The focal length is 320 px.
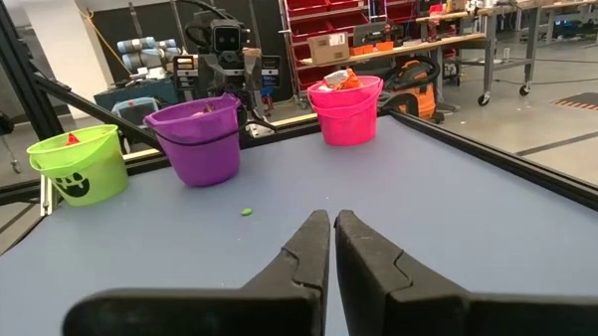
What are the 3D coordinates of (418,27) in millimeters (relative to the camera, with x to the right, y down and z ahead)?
(1540, -1816, 4101)

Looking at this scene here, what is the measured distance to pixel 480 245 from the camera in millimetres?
331

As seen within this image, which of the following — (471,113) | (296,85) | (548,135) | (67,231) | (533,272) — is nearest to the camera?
(533,272)

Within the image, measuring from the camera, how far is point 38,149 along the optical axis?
23.11 inches

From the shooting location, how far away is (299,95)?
383.3 centimetres

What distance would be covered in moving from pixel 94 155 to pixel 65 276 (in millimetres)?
238

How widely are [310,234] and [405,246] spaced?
0.296 m

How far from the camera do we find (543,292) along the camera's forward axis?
26.7 cm

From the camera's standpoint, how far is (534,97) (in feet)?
10.941

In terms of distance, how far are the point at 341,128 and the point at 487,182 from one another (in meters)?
0.278

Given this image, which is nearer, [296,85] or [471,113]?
[471,113]

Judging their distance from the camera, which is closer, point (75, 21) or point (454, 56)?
point (75, 21)

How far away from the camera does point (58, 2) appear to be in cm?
317.9

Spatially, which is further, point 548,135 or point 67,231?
point 548,135

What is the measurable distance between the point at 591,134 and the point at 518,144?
513 mm

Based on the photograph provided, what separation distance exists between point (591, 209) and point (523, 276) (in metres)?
0.154

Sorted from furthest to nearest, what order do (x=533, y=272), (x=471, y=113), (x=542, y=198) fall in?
(x=471, y=113) → (x=542, y=198) → (x=533, y=272)

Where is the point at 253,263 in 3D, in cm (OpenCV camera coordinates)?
(-5.1, 10.8, 36.3)

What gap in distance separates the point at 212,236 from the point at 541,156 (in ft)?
8.295

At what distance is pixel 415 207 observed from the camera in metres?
0.415

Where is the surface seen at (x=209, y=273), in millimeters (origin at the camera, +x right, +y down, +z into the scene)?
(-100, 118, 360)

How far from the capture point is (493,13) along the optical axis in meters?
3.036

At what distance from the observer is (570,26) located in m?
5.247
